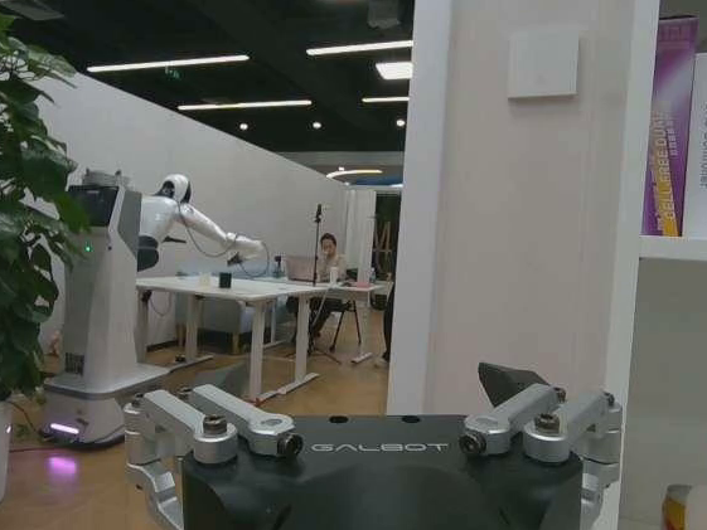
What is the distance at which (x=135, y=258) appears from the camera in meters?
2.510

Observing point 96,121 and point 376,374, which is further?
point 376,374

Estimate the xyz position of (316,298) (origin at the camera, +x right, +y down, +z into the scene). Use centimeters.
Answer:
(-36.9, 33.8, 495.1)

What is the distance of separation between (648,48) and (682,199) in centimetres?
14.0

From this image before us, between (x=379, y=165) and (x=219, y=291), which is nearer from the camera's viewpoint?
(x=219, y=291)

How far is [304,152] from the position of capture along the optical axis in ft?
22.814

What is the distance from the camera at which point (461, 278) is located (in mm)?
715

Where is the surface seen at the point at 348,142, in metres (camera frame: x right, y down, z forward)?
(-0.074, -1.678, 6.763)

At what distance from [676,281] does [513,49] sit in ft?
1.202

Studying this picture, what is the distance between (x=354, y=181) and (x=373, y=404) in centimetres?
387.7

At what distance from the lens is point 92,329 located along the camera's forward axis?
2358mm

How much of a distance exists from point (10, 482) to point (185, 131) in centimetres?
345.9

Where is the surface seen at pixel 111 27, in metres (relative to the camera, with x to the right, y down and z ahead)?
(-3.184, -3.136, 6.327)

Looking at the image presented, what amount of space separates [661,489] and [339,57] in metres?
6.917

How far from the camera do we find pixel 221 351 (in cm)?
448.1

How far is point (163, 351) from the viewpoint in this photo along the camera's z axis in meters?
4.227

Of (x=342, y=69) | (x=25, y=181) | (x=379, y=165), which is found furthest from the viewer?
(x=342, y=69)

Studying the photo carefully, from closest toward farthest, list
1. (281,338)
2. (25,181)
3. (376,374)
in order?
(25,181) → (376,374) → (281,338)

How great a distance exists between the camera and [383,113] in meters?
6.943

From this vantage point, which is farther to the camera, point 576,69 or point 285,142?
point 285,142

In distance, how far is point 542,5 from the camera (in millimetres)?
671

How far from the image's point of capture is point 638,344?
0.628 metres

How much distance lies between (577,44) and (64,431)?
8.653 ft
